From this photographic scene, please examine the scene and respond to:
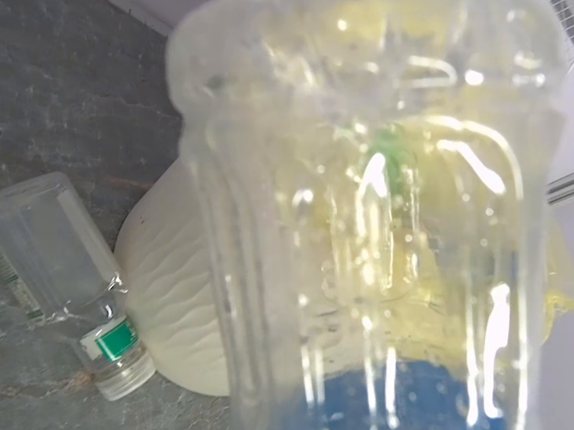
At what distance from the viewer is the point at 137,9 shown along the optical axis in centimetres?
56.8

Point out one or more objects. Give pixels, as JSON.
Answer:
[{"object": "bottle", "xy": [377, 259]}]

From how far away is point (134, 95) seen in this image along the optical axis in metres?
0.527

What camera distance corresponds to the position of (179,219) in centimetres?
34.6

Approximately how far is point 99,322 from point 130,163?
16.9cm

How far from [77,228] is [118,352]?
0.092 metres

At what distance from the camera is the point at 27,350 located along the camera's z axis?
388 millimetres

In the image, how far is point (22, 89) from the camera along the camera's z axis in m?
0.459

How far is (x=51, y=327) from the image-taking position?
1.320ft

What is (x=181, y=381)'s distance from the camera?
429 mm

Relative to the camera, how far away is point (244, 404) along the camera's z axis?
0.067 meters

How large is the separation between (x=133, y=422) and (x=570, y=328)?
27.58 inches

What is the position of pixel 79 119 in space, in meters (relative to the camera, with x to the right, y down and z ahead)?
(-0.183, -0.081, 0.480)

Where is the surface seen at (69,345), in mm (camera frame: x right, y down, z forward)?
(-165, 98, 404)
